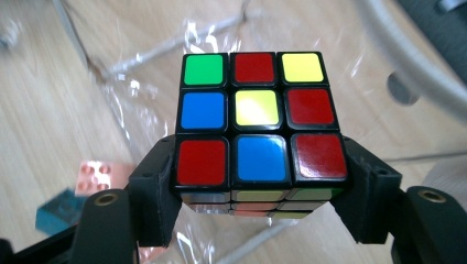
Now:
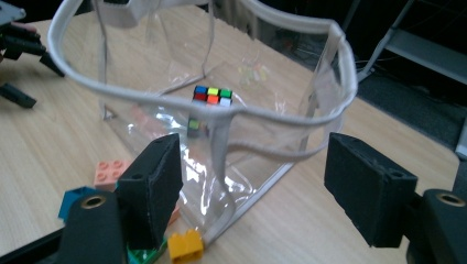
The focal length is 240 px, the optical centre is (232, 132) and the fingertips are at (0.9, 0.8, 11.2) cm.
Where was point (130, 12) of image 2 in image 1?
out of view
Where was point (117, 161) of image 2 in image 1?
[103, 165]
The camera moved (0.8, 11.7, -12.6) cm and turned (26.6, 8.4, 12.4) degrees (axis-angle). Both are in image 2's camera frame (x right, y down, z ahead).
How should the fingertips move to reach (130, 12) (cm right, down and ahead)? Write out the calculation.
In image 1: out of view, so can't triangulate
Depth by eye: about 24.0 cm
Right of the camera: about -10.3 cm
Down from the camera: about -12.2 cm
Offset = (right, down, depth) - fingertips = (-10.3, -12.2, 24.0) - (0.9, 0.8, 11.2) = (-11.2, -13.0, 12.8) cm
Would closing now pinch that exact spot? no
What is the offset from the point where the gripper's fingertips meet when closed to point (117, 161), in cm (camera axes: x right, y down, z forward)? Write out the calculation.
In image 1: (103, 165)
Lens distortion: small
With the camera's turn undone = (103, 165) rotated by (-26.6, -8.4, -12.4) degrees = (41, 354)
Parallax in y = 354 - 161 = 193 px
Pixels from centre = 354 - 132 = 222 px
Depth = (focal length * move down - pixels from centre * move ahead) / parallax = (240 * 11.7 - 222 * (-12.6)) / 193 = (2808 - (-2797.2)) / 193 = 5605.2 / 193 = 29.0 cm
Right of the camera: about -14.1 cm
Down from the camera: about 3.5 cm
Offset = (right, down, depth) - fingertips = (-14.1, 3.5, 29.0) - (0.9, 0.8, 11.2) = (-15.0, 2.7, 17.8) cm
Would closing now pinch that exact spot? no
